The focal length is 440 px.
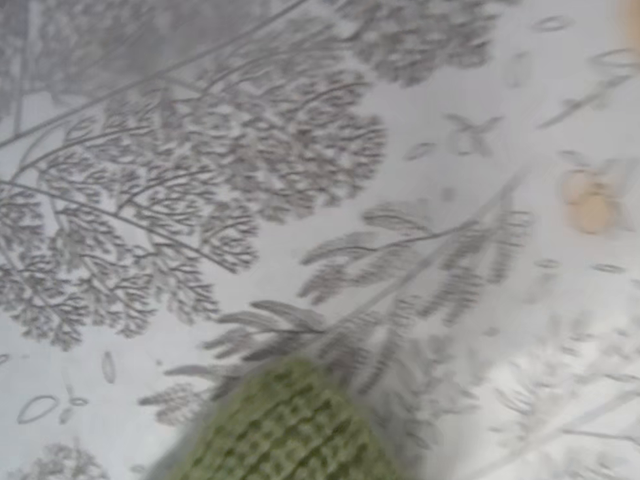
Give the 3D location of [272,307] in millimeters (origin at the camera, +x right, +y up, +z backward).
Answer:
(-10, -16, -116)

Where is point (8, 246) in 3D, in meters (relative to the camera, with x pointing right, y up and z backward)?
(-0.070, -0.002, -0.126)

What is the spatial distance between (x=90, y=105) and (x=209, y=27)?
0.032m

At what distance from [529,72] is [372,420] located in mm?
91

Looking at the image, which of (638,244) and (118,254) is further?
(118,254)

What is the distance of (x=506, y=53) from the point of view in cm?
9.8

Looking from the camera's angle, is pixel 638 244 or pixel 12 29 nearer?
pixel 638 244

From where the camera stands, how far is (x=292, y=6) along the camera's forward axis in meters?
0.107

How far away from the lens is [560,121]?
9.7 cm

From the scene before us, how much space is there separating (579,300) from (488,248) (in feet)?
0.091

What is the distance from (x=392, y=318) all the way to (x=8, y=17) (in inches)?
4.16

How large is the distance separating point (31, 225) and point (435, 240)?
0.314 feet

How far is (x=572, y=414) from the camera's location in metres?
0.105

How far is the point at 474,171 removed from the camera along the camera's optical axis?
0.337 feet

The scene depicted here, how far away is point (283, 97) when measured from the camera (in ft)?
0.359

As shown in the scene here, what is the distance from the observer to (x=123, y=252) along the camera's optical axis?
121mm

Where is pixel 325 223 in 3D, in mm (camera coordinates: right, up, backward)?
(2, 4, -111)

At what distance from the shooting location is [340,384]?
0.116 m

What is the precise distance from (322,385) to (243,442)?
2.3 cm

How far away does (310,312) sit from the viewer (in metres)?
0.115
